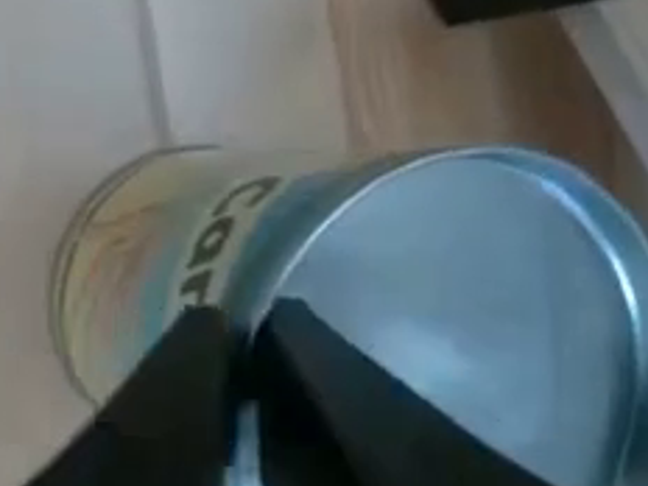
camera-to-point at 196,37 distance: 17.5 centimetres.
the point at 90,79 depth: 16.6 centimetres.
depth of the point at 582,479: 11.6 centimetres.
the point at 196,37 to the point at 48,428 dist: 8.1 centimetres.
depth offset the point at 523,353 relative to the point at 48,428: -5.4 centimetres.
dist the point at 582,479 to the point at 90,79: 10.7 centimetres.
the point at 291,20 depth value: 18.4 centimetres.
